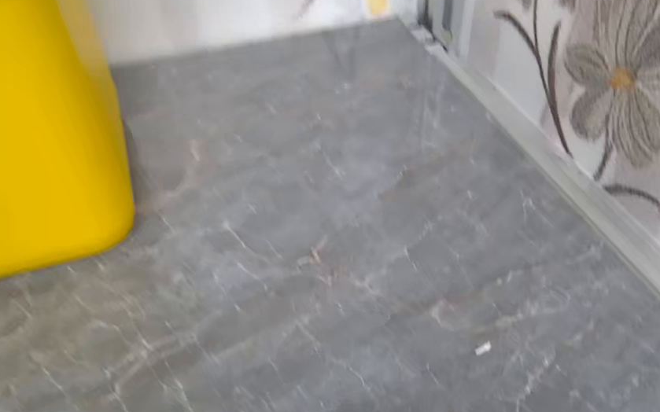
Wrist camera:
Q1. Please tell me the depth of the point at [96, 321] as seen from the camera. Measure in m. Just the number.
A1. 0.248

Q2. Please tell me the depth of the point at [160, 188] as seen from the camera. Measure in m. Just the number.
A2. 0.319

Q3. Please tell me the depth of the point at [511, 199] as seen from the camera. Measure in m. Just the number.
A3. 0.316

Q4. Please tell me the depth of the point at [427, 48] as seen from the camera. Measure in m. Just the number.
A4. 0.457

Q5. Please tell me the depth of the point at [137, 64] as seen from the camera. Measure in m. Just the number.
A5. 0.443

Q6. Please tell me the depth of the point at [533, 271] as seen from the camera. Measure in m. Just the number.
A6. 0.267

